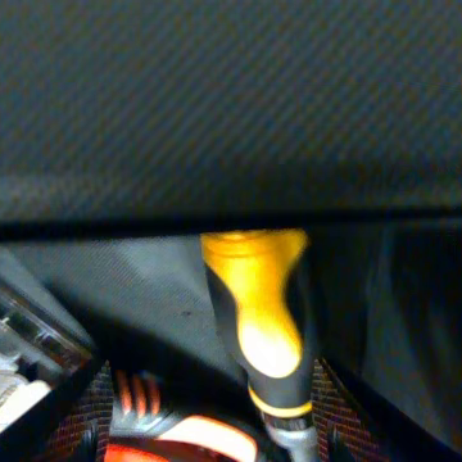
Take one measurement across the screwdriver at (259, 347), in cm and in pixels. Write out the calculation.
Physical size ≈ 2.1 cm
Endpoints: (228, 351), (316, 340)
Size in the image = sqrt((316 - 228)^2 + (351 - 340)^2) = 89 px
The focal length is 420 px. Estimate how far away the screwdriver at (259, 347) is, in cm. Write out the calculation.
Distance = focal length * physical size / size in the image = 420 * 2.1 / 89 = 9.9 cm
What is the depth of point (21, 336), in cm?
11.3
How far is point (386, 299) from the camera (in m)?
0.13
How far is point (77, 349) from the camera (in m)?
0.12
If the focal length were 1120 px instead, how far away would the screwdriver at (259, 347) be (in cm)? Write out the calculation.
Distance = focal length * physical size / size in the image = 1120 * 2.1 / 89 = 26.4 cm
